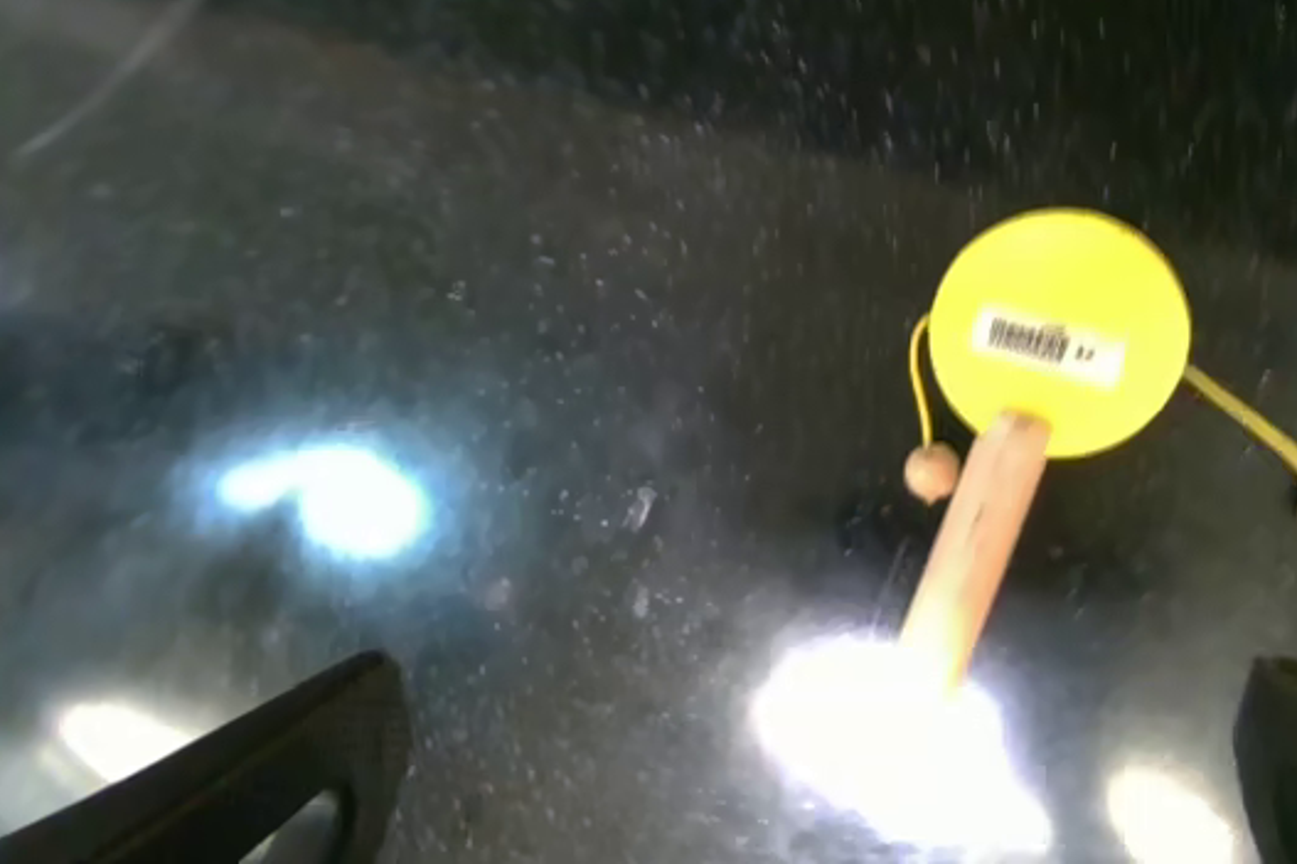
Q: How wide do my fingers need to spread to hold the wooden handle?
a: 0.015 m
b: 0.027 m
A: a
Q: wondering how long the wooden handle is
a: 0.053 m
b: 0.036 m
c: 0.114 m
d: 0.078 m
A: a
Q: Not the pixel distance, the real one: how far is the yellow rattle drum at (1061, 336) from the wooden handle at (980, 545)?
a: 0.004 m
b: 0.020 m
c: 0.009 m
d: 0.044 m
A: d
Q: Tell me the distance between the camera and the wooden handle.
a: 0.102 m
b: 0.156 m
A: b
